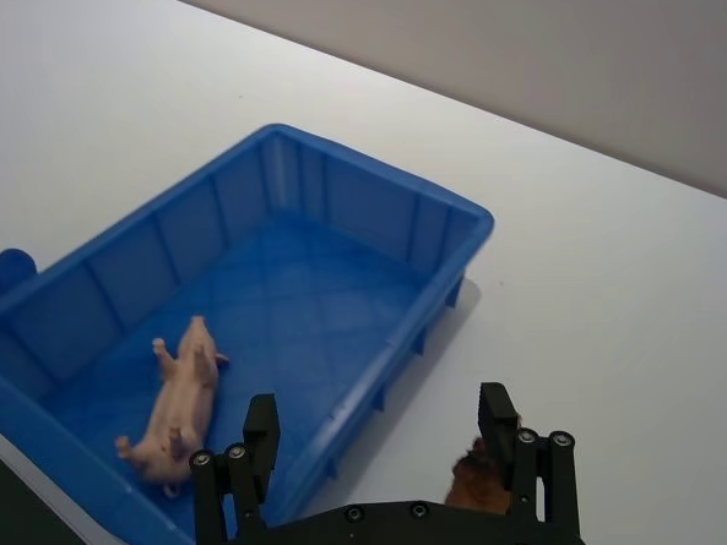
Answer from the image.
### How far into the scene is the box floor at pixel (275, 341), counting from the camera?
It's about 0.311 meters away.

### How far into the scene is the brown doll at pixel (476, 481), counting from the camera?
It's about 0.204 meters away.

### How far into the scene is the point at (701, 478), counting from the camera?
It's about 0.264 meters away.

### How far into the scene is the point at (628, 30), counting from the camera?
It's about 0.410 meters away.

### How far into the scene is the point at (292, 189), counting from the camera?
It's about 0.377 meters away.

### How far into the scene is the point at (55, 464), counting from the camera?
It's about 0.190 meters away.

